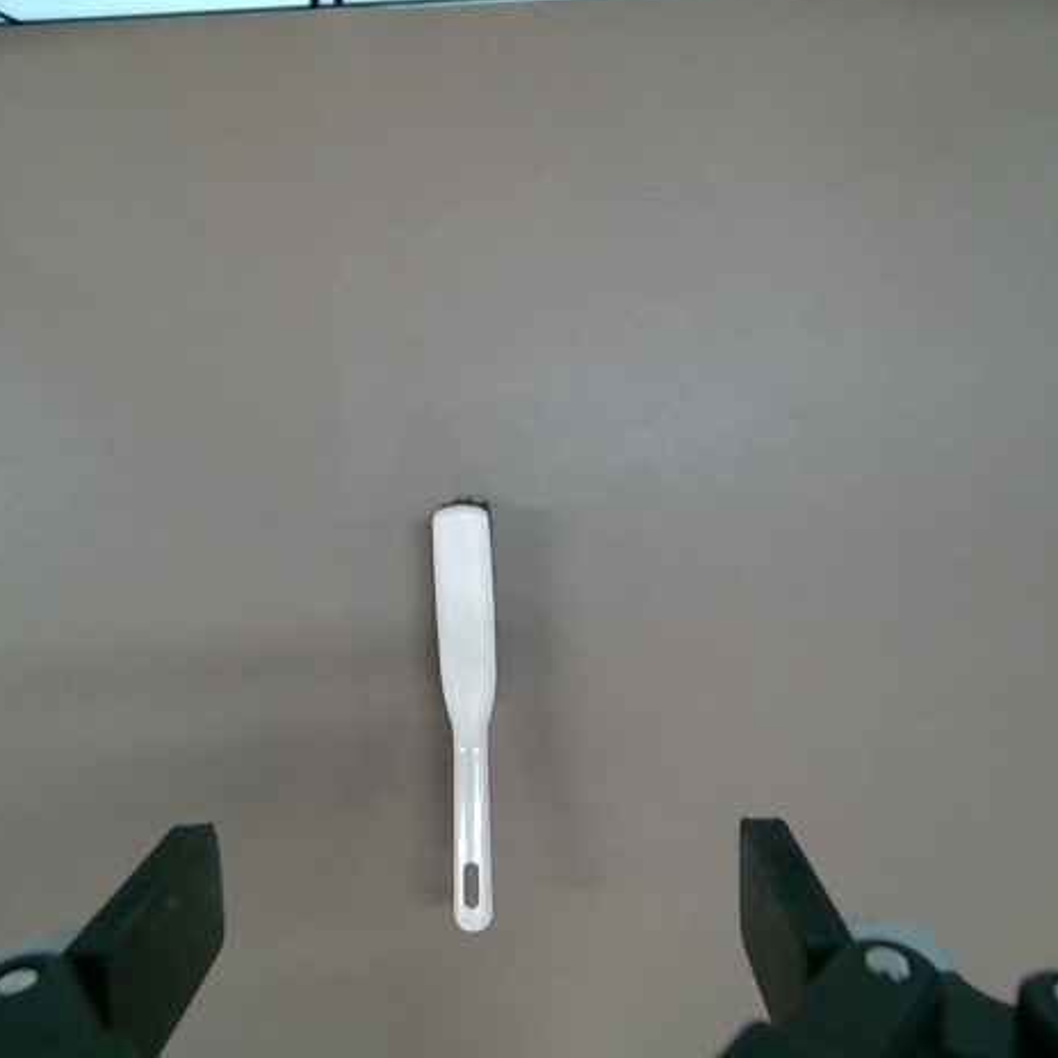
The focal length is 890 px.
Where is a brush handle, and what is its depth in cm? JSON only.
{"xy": [470, 760], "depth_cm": 59.7}
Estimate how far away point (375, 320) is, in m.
0.638
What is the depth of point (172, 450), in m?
0.639
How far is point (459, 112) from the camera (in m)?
0.635
